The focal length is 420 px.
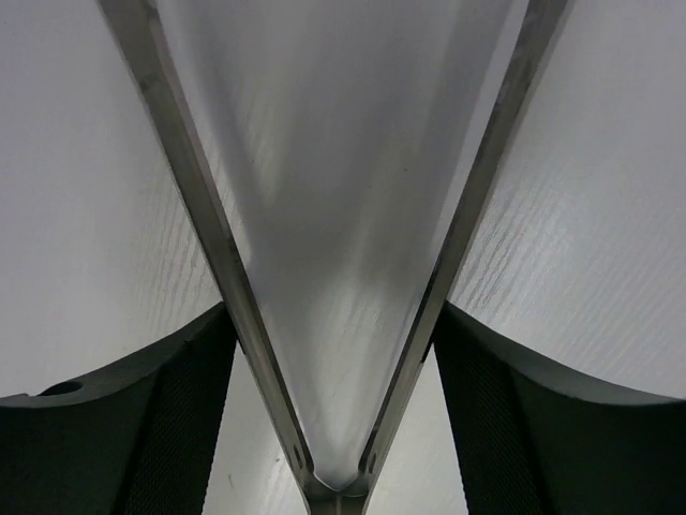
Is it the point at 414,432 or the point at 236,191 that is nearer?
the point at 236,191

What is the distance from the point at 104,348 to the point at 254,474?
90mm

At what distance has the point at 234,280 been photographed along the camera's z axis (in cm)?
15.1

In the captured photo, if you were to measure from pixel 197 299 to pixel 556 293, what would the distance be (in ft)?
0.422

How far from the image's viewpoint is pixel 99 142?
0.131 m

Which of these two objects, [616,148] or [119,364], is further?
[616,148]

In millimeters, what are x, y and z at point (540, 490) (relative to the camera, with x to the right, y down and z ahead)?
(35, 41, 73)

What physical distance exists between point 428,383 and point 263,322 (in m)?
0.069

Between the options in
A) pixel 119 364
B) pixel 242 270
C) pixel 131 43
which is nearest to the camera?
pixel 119 364

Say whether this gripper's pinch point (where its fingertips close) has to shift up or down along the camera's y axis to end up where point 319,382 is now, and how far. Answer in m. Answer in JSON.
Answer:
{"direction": "down", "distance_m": 0.031}

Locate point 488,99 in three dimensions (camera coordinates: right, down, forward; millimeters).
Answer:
(41, -46, 120)

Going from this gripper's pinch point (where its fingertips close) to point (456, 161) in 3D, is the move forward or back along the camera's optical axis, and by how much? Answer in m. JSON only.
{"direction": "back", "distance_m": 0.021}

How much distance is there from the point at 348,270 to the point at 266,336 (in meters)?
0.042

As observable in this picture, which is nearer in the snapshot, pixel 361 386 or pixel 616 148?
pixel 616 148

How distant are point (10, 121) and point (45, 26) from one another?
32 mm

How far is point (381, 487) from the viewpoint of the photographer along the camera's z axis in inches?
7.74

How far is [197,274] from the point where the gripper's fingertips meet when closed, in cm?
5.1

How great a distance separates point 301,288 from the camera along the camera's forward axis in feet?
0.493

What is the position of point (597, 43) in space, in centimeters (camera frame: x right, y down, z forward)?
(6.9, -5.9, 11.3)

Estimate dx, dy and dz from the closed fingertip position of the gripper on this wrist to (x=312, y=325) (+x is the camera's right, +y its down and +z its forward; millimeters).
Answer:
(-8, 6, 8)

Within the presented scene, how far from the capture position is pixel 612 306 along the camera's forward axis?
148 mm

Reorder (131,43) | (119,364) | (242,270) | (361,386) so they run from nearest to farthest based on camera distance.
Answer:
(119,364) → (131,43) → (242,270) → (361,386)

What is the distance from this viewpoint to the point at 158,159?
13.3cm

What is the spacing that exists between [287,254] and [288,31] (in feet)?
0.223

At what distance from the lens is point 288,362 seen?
16.5cm

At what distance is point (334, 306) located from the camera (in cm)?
15.3

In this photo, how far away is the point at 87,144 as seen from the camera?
13.1 centimetres
